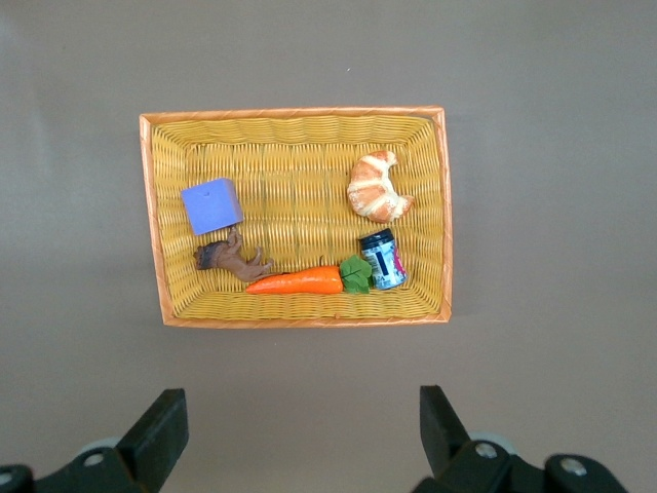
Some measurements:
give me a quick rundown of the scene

A yellow woven basket sits on a plain grey surface, seen from above. Inside are a croissant, a carrot with a green top, a blue-purple block, a brown animal figure and a small container with a dark lid. Two black gripper fingers show at the bottom edge of the view.

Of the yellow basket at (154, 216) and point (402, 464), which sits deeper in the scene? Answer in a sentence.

Point (402, 464), it's more distant.

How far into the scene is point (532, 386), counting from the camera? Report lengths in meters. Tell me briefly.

Approximately 0.604 metres.

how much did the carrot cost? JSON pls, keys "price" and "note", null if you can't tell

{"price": null, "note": "can't tell the price from the photo"}

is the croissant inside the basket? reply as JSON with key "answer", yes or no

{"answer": "yes"}

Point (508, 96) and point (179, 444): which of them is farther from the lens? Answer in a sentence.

Point (508, 96) is more distant.

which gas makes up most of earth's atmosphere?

nitrogen, about 78%

